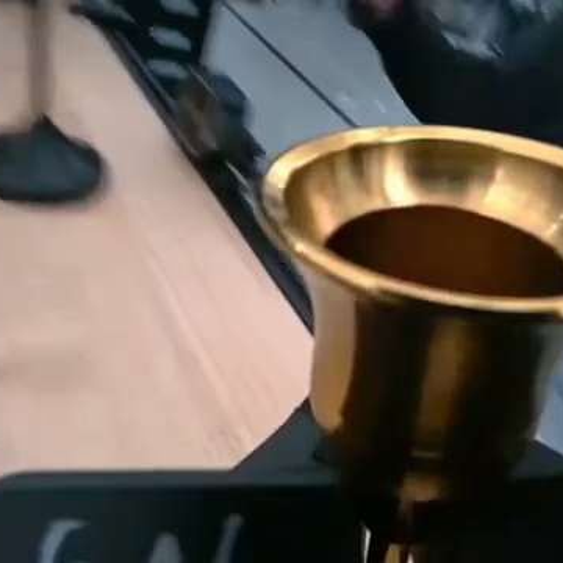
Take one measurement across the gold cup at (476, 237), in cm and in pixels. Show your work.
Actual size ~ 5.1 cm
Endpoints: (447, 127), (531, 438)
Apparent size = sqrt((531 - 447)**2 + (438 - 127)**2) = 322 px
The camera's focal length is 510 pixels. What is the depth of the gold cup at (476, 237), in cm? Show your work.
Depth = focal length * actual size / apparent size = 510 * 5.1 / 322 = 8.1 cm
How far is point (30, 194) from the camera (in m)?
0.252
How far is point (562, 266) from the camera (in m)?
0.079
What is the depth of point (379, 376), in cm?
6.2
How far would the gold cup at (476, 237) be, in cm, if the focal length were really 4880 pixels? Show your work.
Depth = focal length * actual size / apparent size = 4880 * 5.1 / 322 = 77.3 cm
